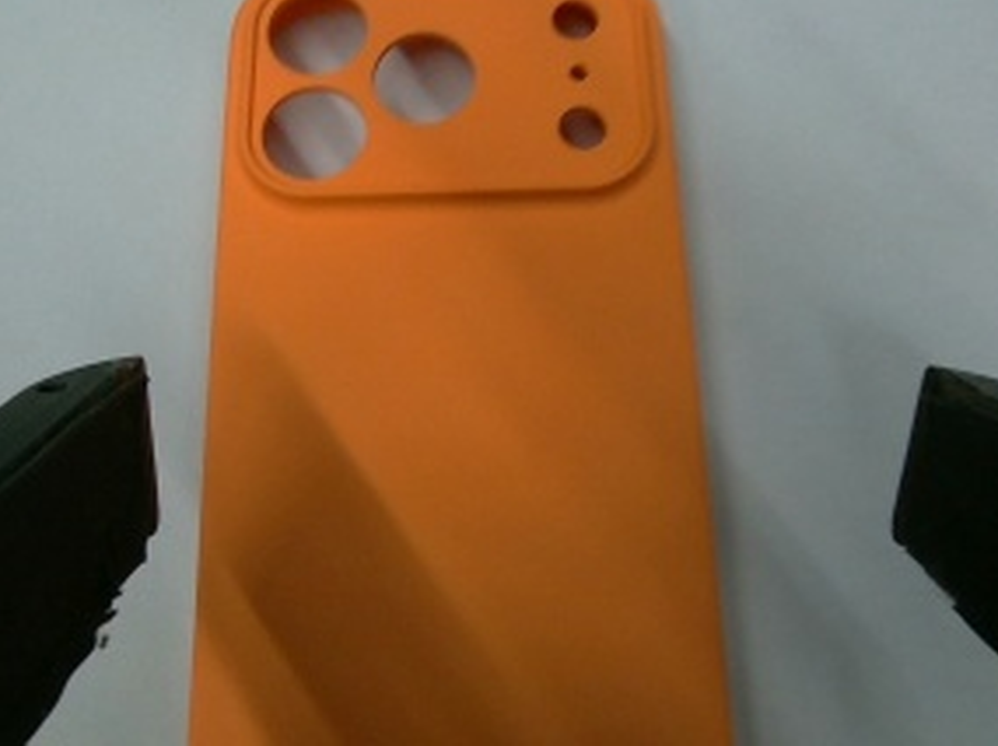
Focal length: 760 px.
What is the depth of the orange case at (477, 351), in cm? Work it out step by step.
Real span ~ 7.3 cm
Edge pixels: (211, 351), (695, 351)
Span in pixels = 695 - 211 = 484 px
Distance from the camera = focal length * real span / span in pixels = 760 * 7.3 / 484 = 11.5 cm
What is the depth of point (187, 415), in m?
0.127
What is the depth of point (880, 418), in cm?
12.2
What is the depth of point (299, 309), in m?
0.117
